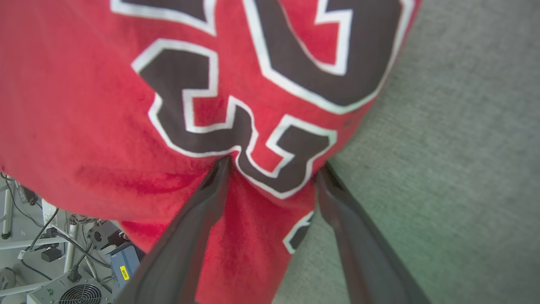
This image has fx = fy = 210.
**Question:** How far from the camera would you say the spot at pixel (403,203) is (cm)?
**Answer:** 7.5 cm

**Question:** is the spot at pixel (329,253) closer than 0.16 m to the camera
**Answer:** yes

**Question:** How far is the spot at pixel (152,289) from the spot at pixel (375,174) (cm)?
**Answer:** 8.1 cm

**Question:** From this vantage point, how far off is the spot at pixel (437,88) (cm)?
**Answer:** 6.5 cm

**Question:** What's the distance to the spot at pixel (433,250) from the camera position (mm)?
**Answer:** 75 mm

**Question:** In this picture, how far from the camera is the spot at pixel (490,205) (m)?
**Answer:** 0.066 m

